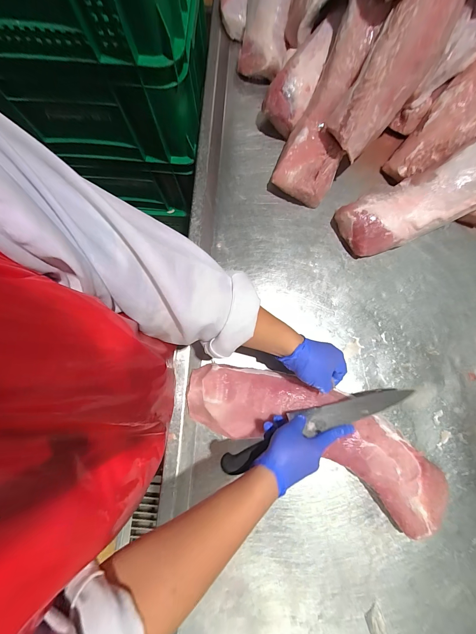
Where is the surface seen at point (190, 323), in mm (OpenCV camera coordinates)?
(-57, 8, 337)

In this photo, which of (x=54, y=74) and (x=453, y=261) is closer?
(x=54, y=74)

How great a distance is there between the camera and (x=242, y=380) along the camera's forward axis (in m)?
0.519

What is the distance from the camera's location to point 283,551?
1.691 feet

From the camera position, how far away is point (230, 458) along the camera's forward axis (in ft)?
1.408

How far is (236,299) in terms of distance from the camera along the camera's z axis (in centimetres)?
37.2

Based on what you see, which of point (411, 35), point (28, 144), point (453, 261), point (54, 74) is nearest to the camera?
point (28, 144)

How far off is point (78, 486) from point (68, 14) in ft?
2.125

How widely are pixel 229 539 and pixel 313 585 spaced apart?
12.36 inches

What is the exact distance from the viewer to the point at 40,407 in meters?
0.201

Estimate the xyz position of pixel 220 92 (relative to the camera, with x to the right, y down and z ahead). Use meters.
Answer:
(-0.044, -0.576, 0.704)

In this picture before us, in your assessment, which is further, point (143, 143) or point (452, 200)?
point (143, 143)

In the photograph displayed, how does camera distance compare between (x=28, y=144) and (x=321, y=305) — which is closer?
(x=28, y=144)

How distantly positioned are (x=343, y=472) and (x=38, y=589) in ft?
1.611

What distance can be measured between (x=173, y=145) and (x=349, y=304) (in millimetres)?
577

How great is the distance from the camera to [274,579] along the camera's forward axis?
1.667 ft

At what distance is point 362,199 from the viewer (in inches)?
22.81

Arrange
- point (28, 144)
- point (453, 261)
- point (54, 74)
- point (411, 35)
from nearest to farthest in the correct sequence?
point (28, 144) → point (411, 35) → point (54, 74) → point (453, 261)

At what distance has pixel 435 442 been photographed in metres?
0.552

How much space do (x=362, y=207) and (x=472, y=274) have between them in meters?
0.283

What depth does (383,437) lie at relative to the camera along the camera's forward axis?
19.96 inches

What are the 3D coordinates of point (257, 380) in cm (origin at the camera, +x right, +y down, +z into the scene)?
(3.6, 11.4, 52.1)

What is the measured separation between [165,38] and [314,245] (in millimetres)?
461
